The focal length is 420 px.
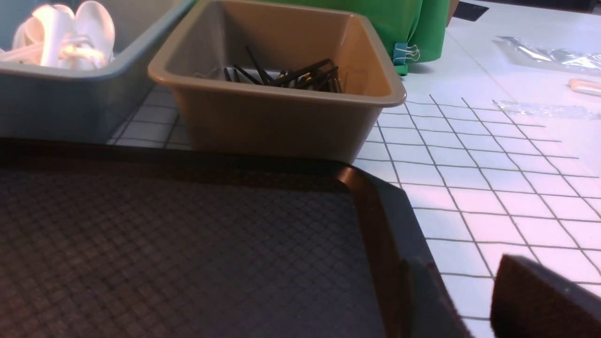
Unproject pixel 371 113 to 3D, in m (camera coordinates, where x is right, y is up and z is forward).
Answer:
(0.056, 0.058, 0.386)

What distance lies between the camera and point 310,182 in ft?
1.329

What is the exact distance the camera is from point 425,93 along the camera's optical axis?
64.8cm

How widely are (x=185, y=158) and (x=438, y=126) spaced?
328 millimetres

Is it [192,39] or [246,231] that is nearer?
[246,231]

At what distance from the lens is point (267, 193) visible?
38.3 centimetres

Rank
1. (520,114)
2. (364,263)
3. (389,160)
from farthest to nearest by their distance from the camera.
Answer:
(520,114) → (389,160) → (364,263)

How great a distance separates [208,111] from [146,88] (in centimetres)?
17.3

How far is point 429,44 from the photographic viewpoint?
2.233 ft

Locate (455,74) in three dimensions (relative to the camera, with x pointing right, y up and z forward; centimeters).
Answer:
(25.0, 17.6, 73.5)

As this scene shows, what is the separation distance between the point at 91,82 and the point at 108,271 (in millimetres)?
159

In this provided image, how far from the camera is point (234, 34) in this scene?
1.994ft

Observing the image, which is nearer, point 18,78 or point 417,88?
point 18,78

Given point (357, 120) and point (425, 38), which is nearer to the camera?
point (357, 120)

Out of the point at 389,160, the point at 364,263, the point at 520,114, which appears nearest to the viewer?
the point at 364,263

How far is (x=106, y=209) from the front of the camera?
1.124 ft

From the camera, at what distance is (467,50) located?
862 mm

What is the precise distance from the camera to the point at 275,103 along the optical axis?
37.1 cm

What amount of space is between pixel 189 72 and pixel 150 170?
0.416ft

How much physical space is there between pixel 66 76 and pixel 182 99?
9.0 centimetres

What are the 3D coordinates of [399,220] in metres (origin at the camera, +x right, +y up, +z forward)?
(0.071, -0.034, 0.335)

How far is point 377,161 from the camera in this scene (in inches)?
18.47

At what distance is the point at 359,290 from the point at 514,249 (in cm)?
15.9
